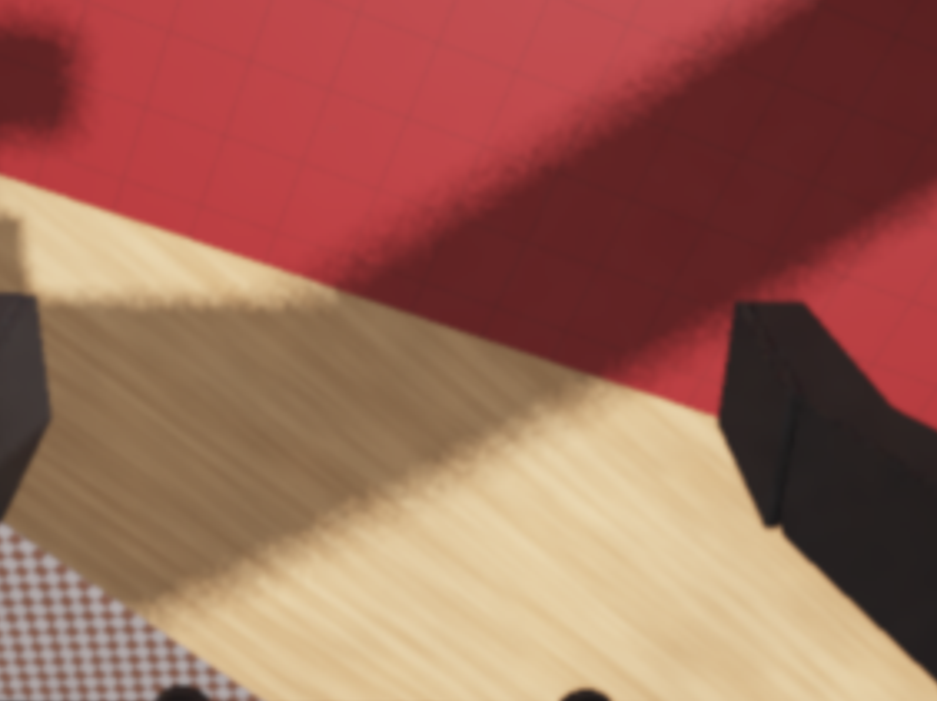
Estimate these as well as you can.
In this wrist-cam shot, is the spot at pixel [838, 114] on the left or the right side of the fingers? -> right
